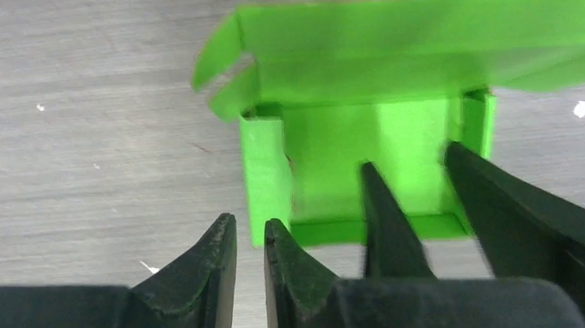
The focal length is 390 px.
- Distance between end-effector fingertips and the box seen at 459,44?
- 4 in
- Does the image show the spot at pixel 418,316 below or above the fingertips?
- below
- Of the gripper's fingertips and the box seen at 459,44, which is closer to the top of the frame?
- the box seen at 459,44
